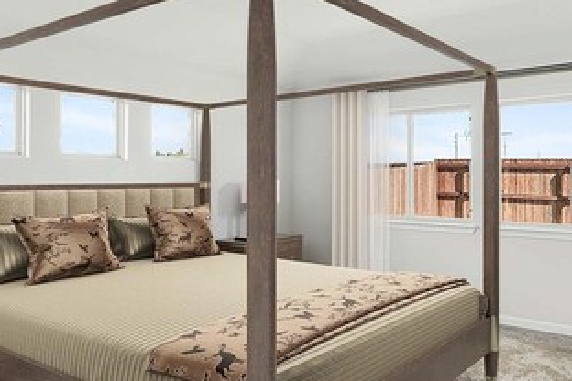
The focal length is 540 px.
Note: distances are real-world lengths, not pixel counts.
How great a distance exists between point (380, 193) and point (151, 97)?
2.22 meters

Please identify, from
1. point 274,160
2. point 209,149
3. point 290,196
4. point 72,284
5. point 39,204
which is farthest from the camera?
point 290,196

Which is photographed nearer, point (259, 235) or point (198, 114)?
point (259, 235)

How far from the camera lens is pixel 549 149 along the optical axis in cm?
430

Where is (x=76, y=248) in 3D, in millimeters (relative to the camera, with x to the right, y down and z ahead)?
(-1279, 354, 3532)

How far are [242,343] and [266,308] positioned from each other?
0.43 metres

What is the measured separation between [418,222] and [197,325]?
3.09 meters

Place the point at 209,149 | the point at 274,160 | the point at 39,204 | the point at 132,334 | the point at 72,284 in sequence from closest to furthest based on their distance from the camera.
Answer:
the point at 274,160, the point at 132,334, the point at 72,284, the point at 39,204, the point at 209,149

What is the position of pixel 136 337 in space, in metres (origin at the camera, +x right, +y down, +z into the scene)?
(-0.59, 0.59, 2.27)

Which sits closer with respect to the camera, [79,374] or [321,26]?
[79,374]

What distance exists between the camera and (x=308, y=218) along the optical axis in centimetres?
579

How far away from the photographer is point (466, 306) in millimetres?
3029

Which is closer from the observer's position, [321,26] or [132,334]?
[132,334]

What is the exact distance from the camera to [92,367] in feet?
7.57

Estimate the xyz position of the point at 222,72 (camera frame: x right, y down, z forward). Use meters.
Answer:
(-0.58, -1.14, 5.28)

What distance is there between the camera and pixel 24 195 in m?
3.90

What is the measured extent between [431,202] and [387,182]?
0.46 metres

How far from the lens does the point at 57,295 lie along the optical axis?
3.01 meters

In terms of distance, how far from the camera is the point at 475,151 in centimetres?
466

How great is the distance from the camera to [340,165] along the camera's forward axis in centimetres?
530

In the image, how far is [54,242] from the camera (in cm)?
348

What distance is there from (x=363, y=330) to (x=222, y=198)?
3125mm

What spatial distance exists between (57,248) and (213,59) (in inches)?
89.8
